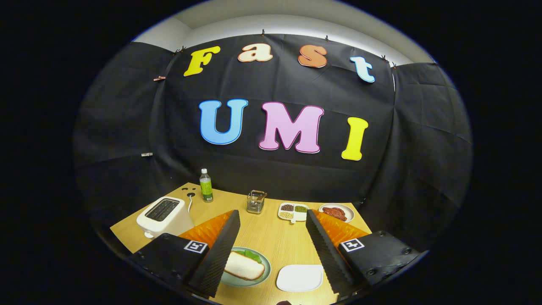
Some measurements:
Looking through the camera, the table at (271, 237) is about 46.7 centimeters away.
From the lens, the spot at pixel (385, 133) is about 69.4 centimeters away.
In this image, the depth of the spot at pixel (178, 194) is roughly 68.2 centimeters.
